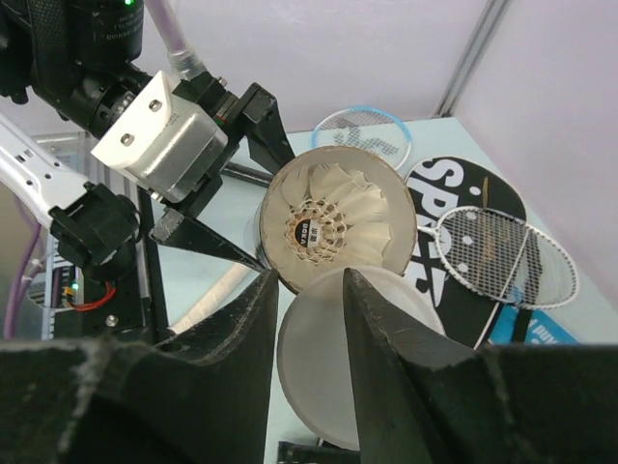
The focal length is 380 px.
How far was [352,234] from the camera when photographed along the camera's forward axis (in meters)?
0.174

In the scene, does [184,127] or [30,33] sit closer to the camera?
[184,127]

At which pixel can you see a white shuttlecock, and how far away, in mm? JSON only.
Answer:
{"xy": [333, 224], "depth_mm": 173}

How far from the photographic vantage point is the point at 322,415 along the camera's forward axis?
13.5cm

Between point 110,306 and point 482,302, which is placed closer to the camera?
point 110,306

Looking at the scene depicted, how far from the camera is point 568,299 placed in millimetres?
591

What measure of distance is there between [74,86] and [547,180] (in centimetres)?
76.4

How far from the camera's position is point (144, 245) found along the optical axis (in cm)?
57.2

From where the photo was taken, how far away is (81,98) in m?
0.236

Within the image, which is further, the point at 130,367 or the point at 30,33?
the point at 30,33

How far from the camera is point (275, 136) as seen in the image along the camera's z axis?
25.7 cm

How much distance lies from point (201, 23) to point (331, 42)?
0.242 metres

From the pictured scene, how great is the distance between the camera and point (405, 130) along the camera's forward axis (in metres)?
0.826

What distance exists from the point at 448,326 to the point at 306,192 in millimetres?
446

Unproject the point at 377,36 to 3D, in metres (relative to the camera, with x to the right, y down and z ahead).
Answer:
(0.125, -0.387, 0.733)

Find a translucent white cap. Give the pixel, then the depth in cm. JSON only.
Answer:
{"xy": [314, 358], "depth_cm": 13.6}

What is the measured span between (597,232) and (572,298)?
140 millimetres

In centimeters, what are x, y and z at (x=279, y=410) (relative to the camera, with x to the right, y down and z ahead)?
(-4.1, 21.6, 46.2)

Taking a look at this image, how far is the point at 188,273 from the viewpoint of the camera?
1.820ft
